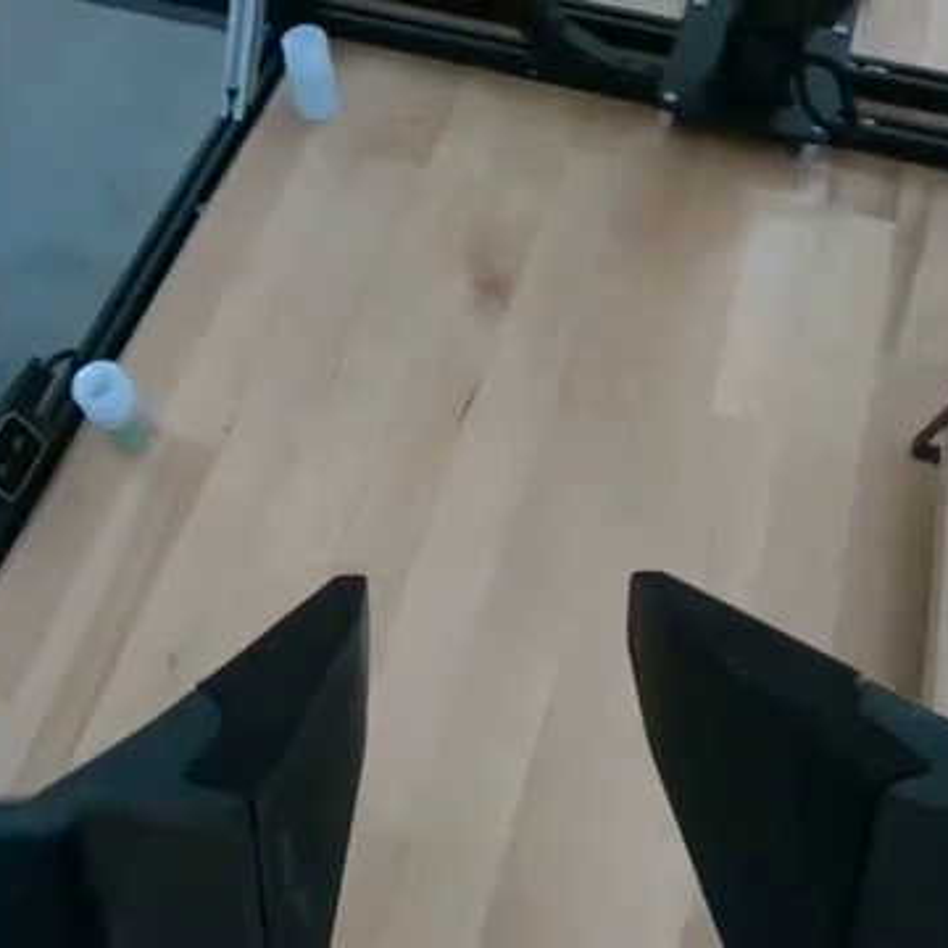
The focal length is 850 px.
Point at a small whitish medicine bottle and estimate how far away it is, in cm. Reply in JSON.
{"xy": [101, 385], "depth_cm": 49.7}
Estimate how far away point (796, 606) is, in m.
0.480
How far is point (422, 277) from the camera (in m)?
0.592
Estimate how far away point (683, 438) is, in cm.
52.9
